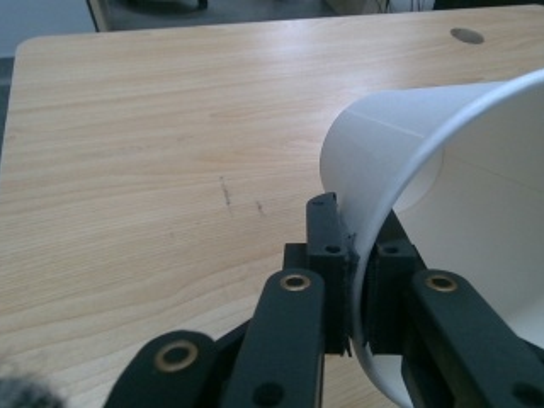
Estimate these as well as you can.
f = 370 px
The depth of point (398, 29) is 50 cm.
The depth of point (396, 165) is 8 cm.
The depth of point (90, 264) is 24 cm.
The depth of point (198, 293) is 23 cm.
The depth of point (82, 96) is 36 cm.
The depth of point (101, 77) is 38 cm.
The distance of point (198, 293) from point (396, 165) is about 18 cm.
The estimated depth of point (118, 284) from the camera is 23 cm.
